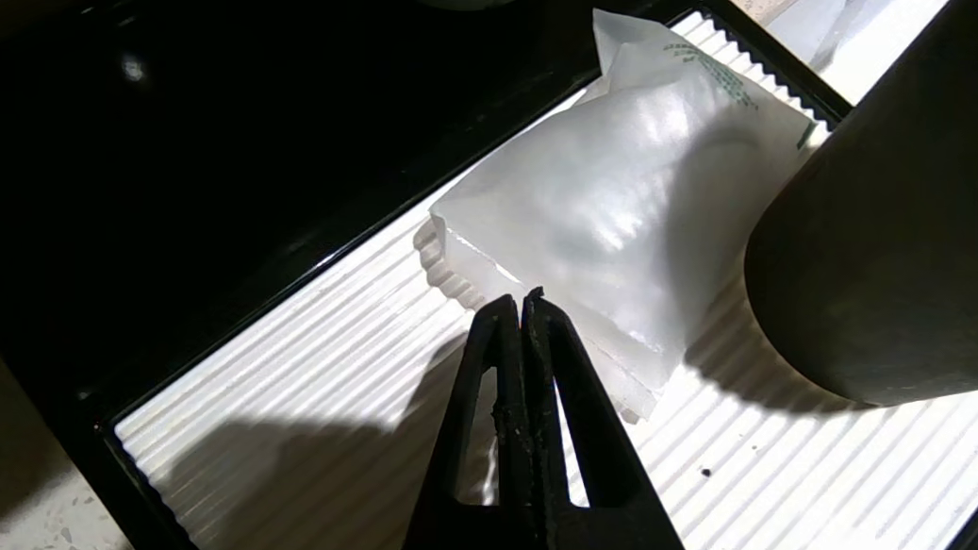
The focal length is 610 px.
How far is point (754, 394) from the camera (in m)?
0.144
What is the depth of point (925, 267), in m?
0.103
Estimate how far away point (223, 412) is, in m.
0.135
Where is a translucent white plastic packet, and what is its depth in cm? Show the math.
Position in the image: (607, 208)
Opposite edges: (518, 137), (732, 273)
Size in the image = √((732 − 518)² + (273 − 137)²) = 254 px
Actual size ≈ 6.2 cm
Distance from the camera = focal length × actual size ÷ size in the image = 610 × 6.2 ÷ 254 = 14.9 cm
